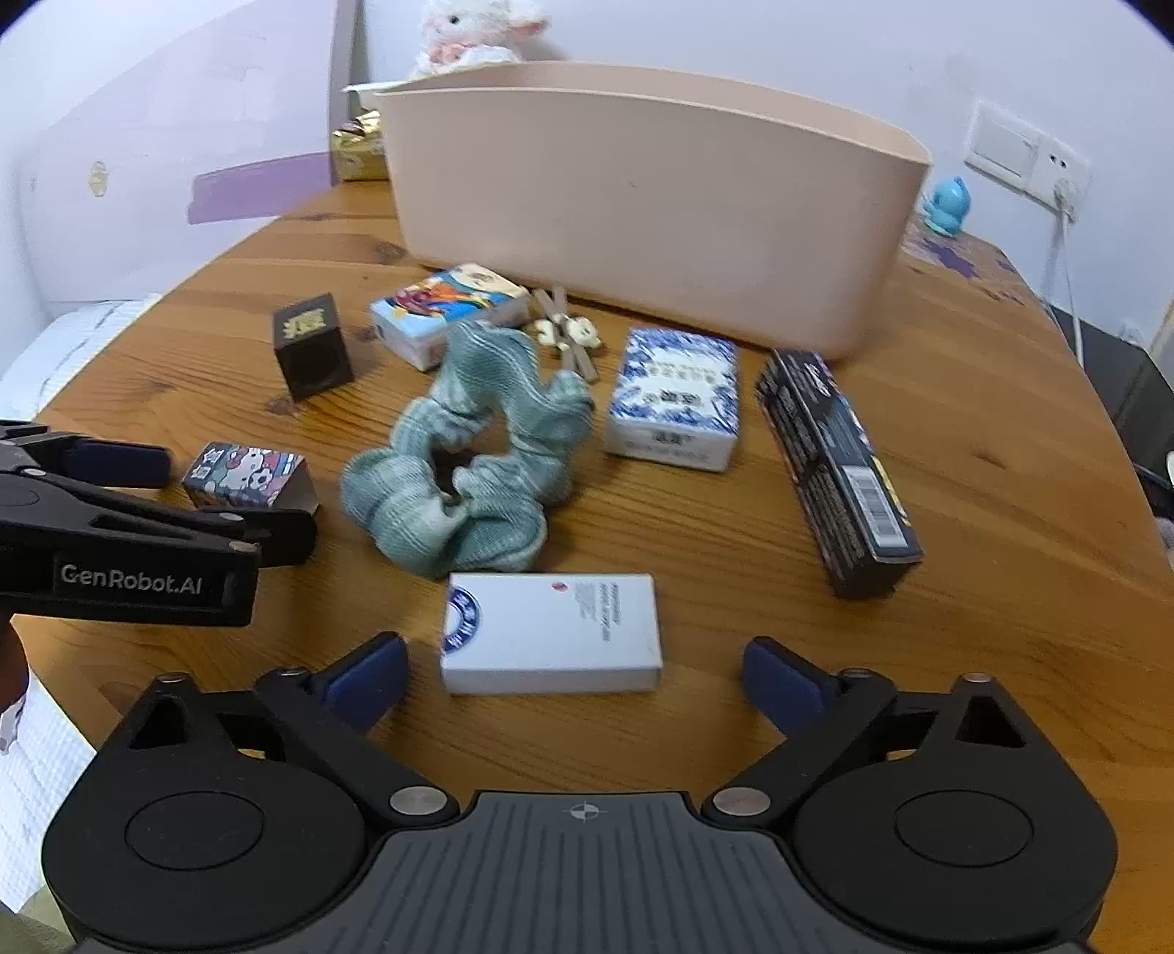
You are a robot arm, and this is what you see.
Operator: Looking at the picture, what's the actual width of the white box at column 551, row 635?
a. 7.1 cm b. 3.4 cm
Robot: b.
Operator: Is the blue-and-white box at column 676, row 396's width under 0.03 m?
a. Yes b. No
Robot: b.
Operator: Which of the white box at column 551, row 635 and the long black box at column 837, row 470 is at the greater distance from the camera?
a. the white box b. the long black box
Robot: b.
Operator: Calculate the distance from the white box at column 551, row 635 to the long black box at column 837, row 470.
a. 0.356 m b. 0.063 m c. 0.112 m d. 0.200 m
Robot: c.
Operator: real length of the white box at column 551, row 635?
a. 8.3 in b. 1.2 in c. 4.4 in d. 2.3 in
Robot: d.
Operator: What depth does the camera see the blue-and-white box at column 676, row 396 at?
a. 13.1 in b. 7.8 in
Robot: b.
